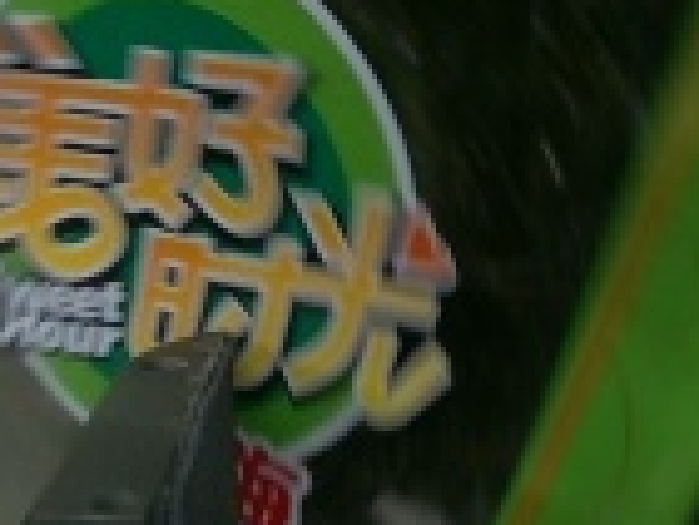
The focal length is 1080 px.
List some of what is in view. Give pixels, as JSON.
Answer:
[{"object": "snack packet", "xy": [285, 289]}]

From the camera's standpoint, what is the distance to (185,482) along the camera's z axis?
0.078 metres

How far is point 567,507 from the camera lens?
0.086m

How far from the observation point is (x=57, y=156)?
0.328ft

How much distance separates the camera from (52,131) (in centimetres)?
10.0

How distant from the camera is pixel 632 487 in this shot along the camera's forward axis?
3.28 inches

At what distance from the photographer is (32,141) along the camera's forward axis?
10.0 cm
